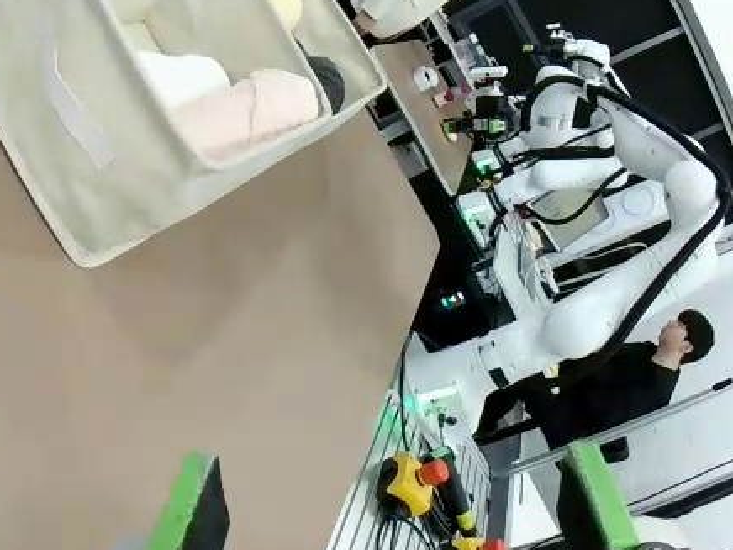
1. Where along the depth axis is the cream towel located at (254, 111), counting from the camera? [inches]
19.6 inches
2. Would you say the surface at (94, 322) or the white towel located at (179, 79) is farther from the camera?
The white towel located at (179, 79)
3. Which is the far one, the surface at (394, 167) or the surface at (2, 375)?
The surface at (394, 167)
